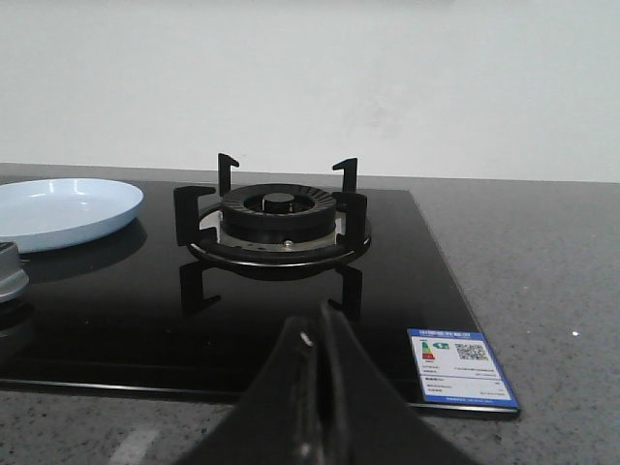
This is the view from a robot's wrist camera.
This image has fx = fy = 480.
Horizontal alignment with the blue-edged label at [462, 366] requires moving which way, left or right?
That's right.
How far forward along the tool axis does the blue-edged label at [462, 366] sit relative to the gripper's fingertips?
I'd say 12.3 centimetres.
